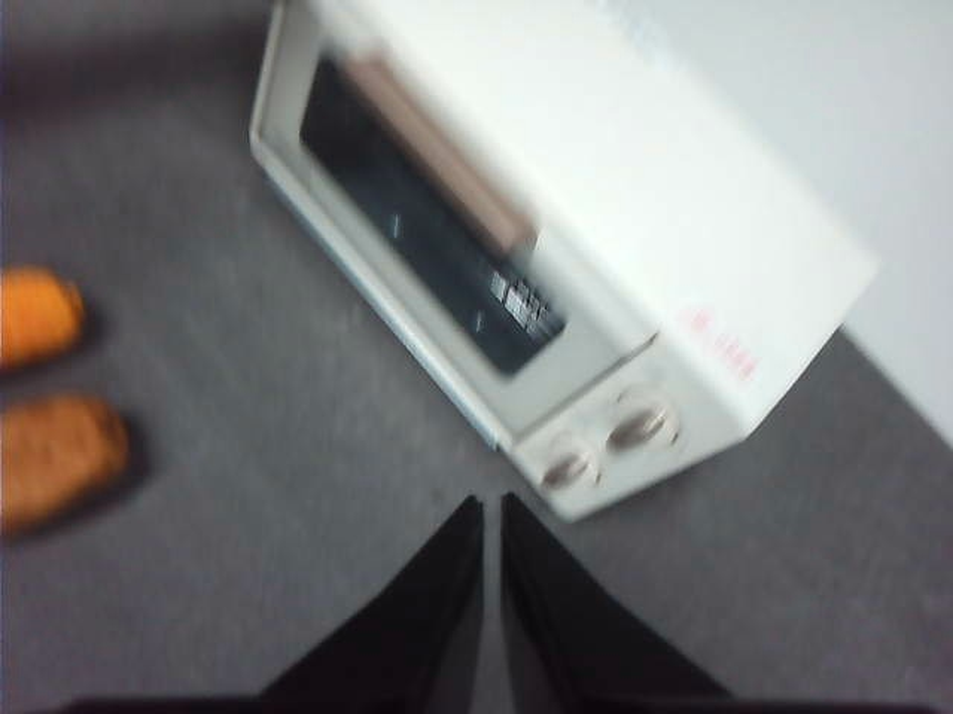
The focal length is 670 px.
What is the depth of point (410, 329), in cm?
47.1
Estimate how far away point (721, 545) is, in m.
0.545
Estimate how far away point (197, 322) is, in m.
0.440
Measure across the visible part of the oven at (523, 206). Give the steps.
Real size ≈ 26.6 cm
Edges: (393, 331), (677, 60)
Apparent size = √((677 - 393)² + (331 - 60)²) = 393 px
